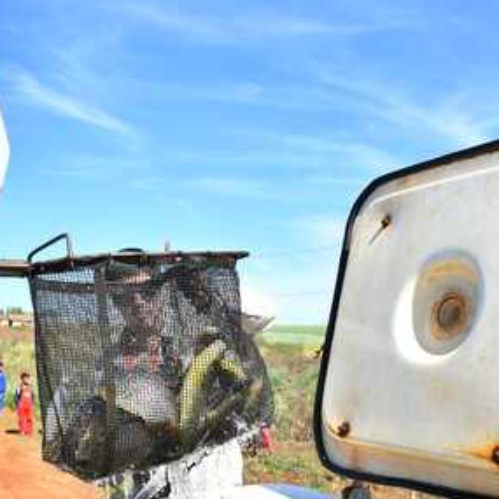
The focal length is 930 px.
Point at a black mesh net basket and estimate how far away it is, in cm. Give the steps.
Location: (142, 359)
Edge pixels: (37, 361), (261, 358)
Span in pixels = sqrt((261 - 37)**2 + (361 - 358)**2) = 224 px
Real span ~ 50.3 cm
Distance from the camera = focal length * real span / span in pixels = 930 * 50.3 / 224 = 208.8 cm
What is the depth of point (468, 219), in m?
1.958
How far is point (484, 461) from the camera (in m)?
1.820
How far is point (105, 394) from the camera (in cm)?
203.9
